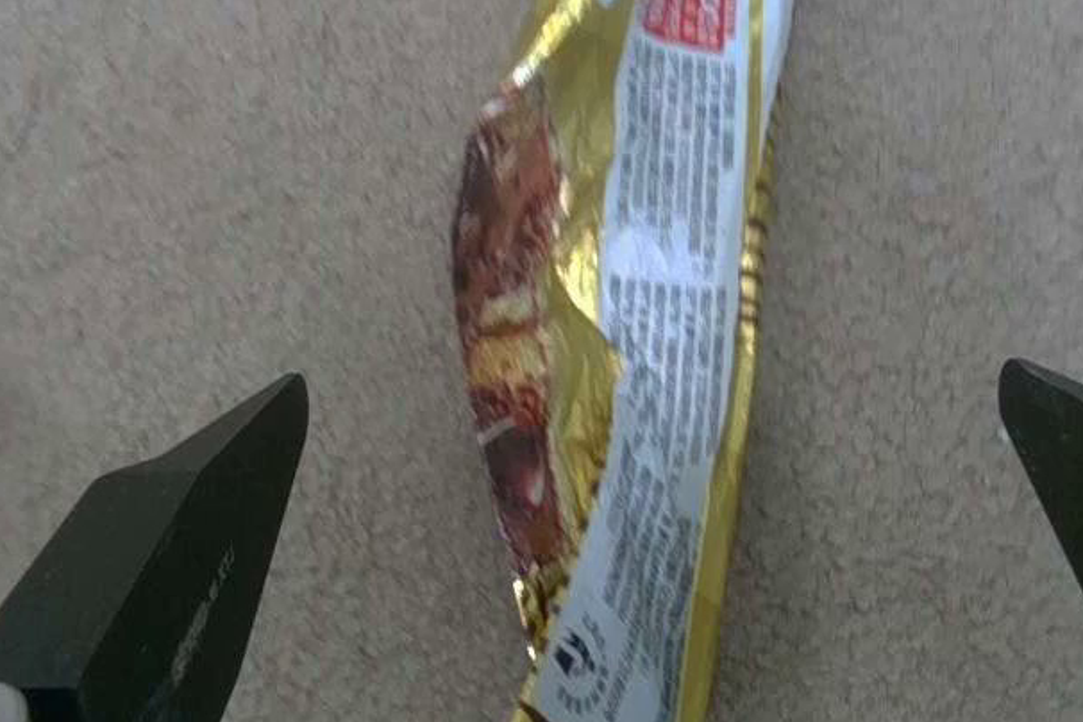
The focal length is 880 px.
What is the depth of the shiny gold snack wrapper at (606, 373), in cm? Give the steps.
True size ≈ 6.2 cm
Opposite edges: (464, 358), (753, 389)
Size in the image = √((753 - 464)² + (389 - 358)²) = 291 px
Distance from the camera = focal length · true size / size in the image = 880 · 6.2 / 291 = 18.7 cm
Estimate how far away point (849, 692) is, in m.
0.183
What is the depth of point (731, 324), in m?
0.195
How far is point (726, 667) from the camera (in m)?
0.188
